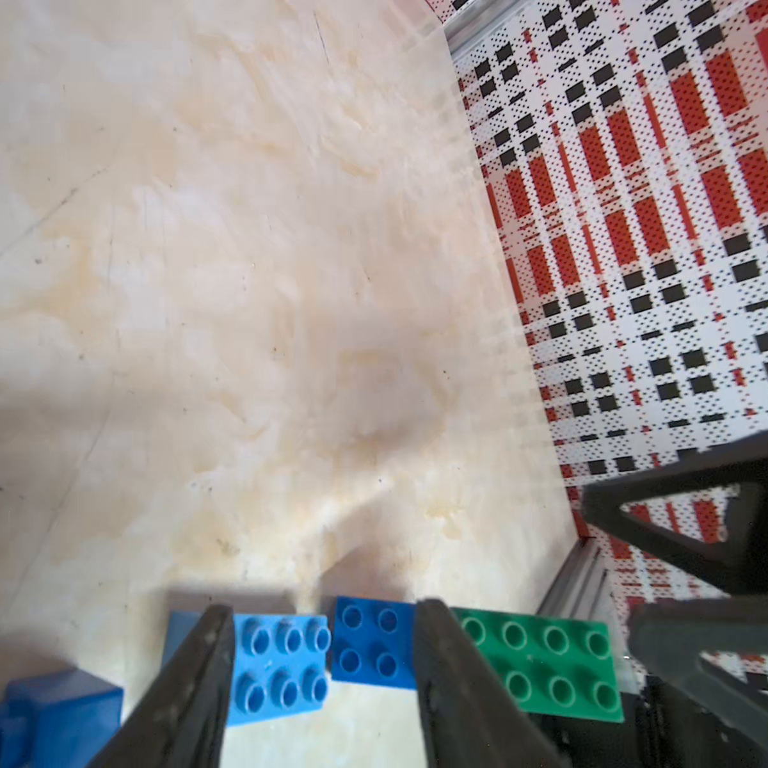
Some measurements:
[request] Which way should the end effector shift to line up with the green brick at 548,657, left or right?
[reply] Right
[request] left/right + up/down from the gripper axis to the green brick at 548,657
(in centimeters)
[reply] Right: 8.9cm, then down: 8.0cm
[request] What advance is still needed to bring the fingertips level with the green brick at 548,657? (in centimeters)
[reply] 4.3cm
